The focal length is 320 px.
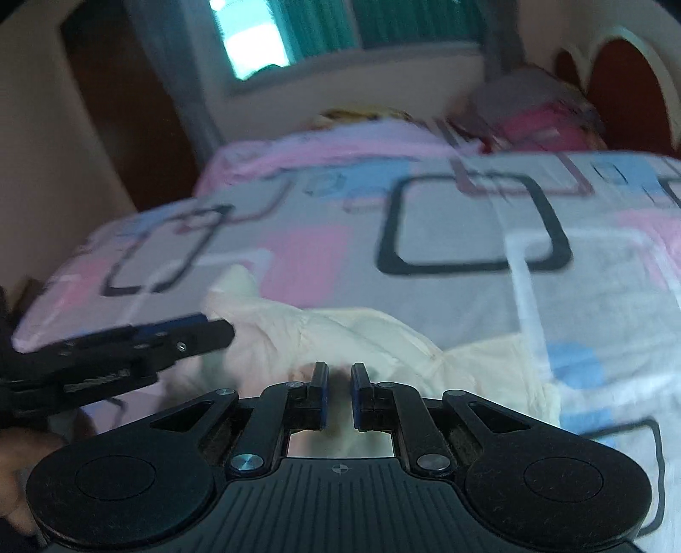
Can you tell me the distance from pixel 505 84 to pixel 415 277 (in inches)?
58.82

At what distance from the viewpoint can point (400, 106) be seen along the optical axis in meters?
1.617

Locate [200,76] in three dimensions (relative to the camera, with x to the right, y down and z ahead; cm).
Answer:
(-92.0, -142.7, 153.0)

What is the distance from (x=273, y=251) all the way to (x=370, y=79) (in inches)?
64.05

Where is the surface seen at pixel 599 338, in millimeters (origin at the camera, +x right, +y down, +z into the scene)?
(259, 41, 242)

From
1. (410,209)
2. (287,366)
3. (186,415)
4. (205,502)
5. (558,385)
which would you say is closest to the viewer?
(205,502)

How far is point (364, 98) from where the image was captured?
1611 millimetres

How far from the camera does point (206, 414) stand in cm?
7.5

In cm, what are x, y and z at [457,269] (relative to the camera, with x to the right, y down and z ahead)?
(13.3, -3.3, 35.4)

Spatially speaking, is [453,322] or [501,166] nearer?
[453,322]

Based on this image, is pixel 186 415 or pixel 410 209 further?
pixel 410 209

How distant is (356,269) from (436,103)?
1708 mm

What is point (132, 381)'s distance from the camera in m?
0.123

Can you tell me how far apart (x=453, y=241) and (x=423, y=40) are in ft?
5.678

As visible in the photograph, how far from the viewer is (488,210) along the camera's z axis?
41.6 cm

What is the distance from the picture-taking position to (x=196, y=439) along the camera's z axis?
0.061 m

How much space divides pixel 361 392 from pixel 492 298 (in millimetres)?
265

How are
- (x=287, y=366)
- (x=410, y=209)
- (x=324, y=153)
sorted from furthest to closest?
(x=324, y=153)
(x=410, y=209)
(x=287, y=366)

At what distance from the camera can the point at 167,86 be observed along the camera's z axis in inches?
56.60

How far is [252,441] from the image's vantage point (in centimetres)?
6.4

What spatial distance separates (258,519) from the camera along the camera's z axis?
41 millimetres

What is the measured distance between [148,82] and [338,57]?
4.169ft

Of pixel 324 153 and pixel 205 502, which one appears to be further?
pixel 324 153
